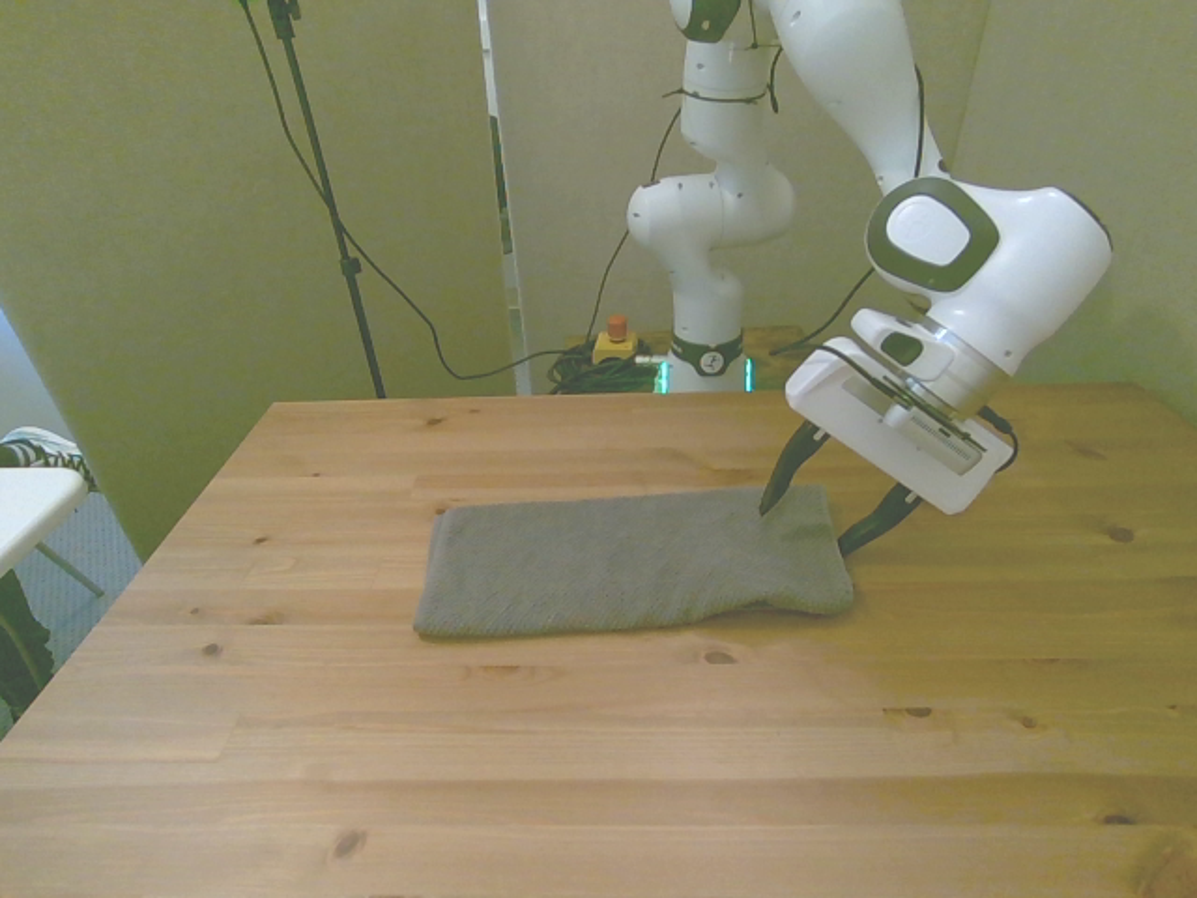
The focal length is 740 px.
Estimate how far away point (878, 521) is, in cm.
67.6
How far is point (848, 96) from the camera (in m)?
0.699
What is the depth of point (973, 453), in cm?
63.8
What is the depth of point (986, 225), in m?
0.573
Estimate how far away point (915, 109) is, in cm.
70.9
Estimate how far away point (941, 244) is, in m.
0.585
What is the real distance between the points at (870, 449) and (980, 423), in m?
0.098
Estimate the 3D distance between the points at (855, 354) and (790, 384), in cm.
6.1
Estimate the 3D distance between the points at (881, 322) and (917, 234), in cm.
7.6
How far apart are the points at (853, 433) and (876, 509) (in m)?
0.088
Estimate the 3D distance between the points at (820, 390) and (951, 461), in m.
0.135
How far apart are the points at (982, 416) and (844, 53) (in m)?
0.349
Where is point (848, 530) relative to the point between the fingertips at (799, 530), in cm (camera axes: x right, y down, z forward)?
4.7, 0.0, 0.3
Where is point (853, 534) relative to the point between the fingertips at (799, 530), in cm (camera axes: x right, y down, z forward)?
4.8, 0.3, -0.9
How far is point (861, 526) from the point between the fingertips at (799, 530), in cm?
5.6
